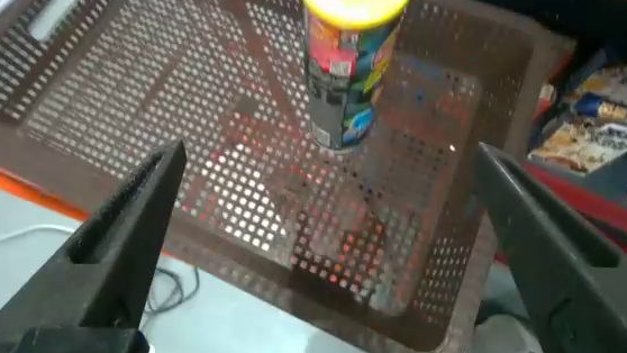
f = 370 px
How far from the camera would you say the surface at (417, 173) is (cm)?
44.2 centimeters
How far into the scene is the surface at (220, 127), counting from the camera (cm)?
46.9 centimeters
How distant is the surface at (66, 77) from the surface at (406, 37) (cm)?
43.5 centimeters
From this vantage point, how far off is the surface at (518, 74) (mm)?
373 millimeters
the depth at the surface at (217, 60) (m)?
0.490 meters
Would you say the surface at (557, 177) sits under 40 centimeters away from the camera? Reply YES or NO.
NO
